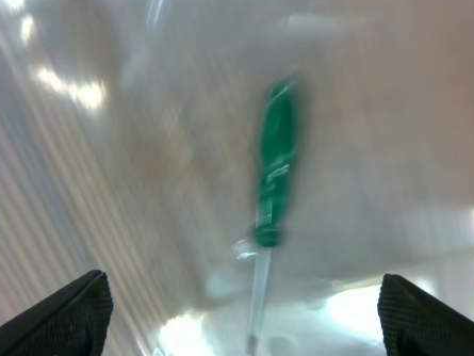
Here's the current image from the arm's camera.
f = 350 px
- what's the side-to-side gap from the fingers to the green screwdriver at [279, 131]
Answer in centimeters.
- 1.7 cm to the right, roughly.
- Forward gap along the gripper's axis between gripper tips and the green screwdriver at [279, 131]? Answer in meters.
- The green screwdriver at [279, 131] is 0.089 m ahead.
